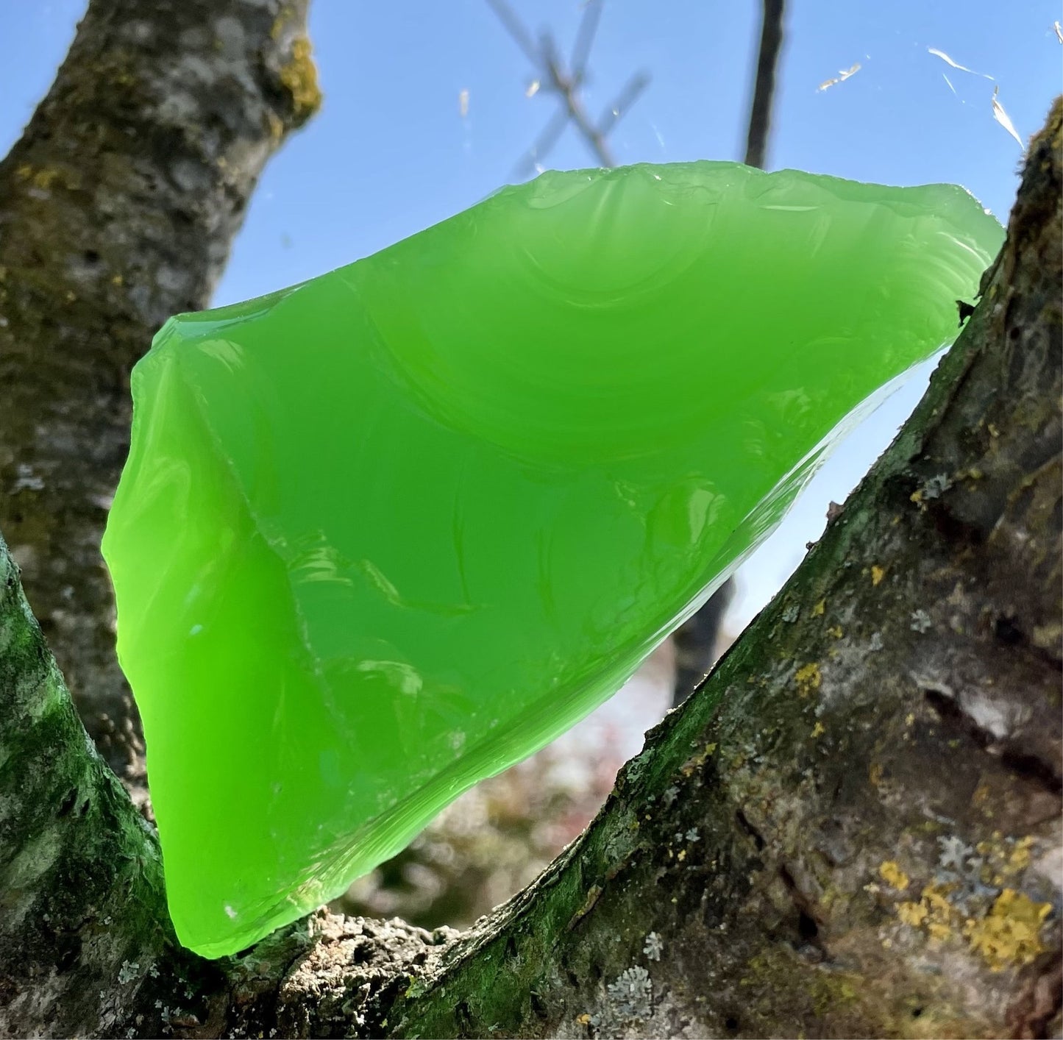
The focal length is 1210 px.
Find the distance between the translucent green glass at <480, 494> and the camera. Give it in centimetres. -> It's about 20.1 centimetres away.
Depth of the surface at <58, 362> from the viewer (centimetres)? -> 29.6 centimetres, roughly.
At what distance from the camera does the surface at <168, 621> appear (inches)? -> 8.0 inches or so.
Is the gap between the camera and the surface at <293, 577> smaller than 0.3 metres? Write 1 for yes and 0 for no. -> 1
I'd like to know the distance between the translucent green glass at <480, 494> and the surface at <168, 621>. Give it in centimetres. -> They're about 5.7 centimetres apart.
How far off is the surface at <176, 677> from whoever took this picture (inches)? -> Somewhere near 8.1 inches.
